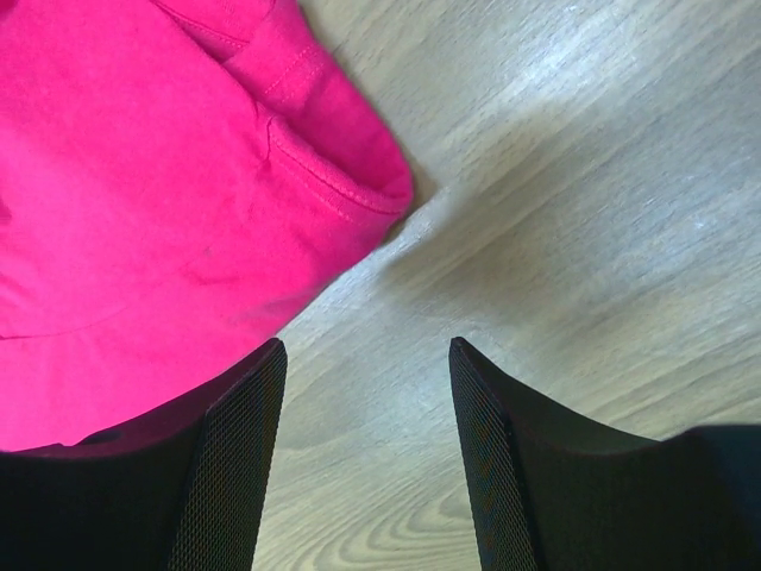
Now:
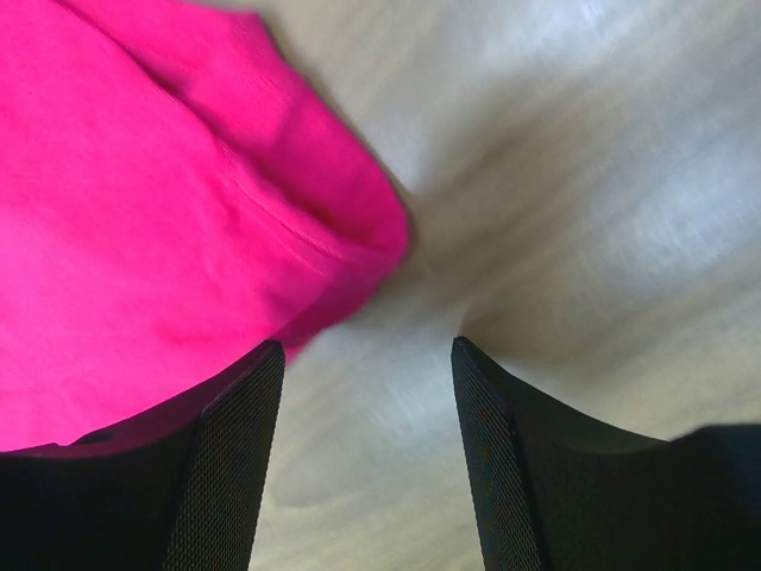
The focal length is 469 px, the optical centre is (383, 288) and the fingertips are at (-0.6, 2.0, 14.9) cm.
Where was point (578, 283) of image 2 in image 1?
[564, 255]
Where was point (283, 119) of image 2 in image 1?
[312, 88]
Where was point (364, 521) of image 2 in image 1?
[355, 461]
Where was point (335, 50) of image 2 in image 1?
[357, 32]
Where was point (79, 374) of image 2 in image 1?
[101, 317]
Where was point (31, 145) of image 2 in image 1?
[83, 103]
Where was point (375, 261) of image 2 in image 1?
[386, 204]
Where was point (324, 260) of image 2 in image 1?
[345, 202]
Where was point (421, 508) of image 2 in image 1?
[408, 447]
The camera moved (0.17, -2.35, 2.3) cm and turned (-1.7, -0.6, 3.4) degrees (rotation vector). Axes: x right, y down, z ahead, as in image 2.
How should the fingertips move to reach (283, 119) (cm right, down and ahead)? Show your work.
Same point in image 1: (312, 88)
Lens distortion: small
Corrected for the turn = (312, 88) rotated by (1.7, 0.6, -3.4) degrees = (304, 76)
Shift in y = 76 − 119 = -43 px
Pixels from centre = 76 − 288 = -212 px
Depth = (focal length × move down − pixels from centre × move ahead) / shift = (469 × (-2.35) − (-212) × 2.3) / (-43) = (-1102.15 − (-487.6)) / (-43) = -614.55 / (-43) = 14.3 cm
Right of the camera = (x − centre x) × depth / focal length = (283 − 383) × 14.3 / 469 = -3.0 cm
Down from the camera = (y − centre y) × depth / focal length = (119 − 288) × 14.3 / 469 = -5.2 cm
Offset = (right, down, depth) − fingertips = (-3.0, -5.2, 14.3) − (-0.6, 2.0, 14.9) = (-2.4, -7.2, -0.6) cm
Between the fingers? no
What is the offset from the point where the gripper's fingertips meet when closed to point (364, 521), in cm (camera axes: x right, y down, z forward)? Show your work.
Same point in image 1: (355, 461)
Lens distortion: small
Corrected for the turn = (355, 461) rotated by (1.7, 0.6, -3.4) degrees = (370, 446)
Shift in y = 446 − 521 = -75 px
Pixels from centre = 446 − 288 = 158 px
Depth = (focal length × move down − pixels from centre × move ahead) / shift = (469 × (-2.35) − 158 × 2.3) / (-75) = (-1102.15 − 363.4) / (-75) = -1465.55 / (-75) = 19.5 cm
Right of the camera = (x − centre x) × depth / focal length = (364 − 383) × 19.5 / 469 = -0.8 cm
Down from the camera = (y − centre y) × depth / focal length = (521 − 288) × 19.5 / 469 = 9.7 cm
Offset = (right, down, depth) − fingertips = (-0.8, 9.7, 19.5) − (-0.6, 2.0, 14.9) = (-0.2, 7.7, 4.6) cm
Between the fingers? no
